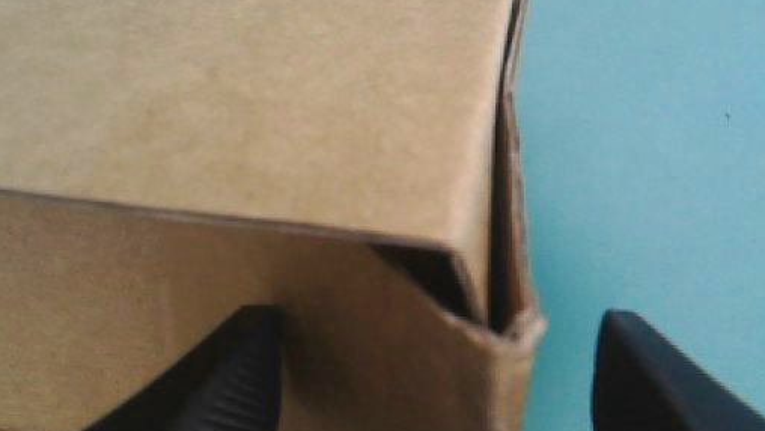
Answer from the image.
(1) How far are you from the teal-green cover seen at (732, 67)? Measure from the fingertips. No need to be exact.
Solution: 178 mm
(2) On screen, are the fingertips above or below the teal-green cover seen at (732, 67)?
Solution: below
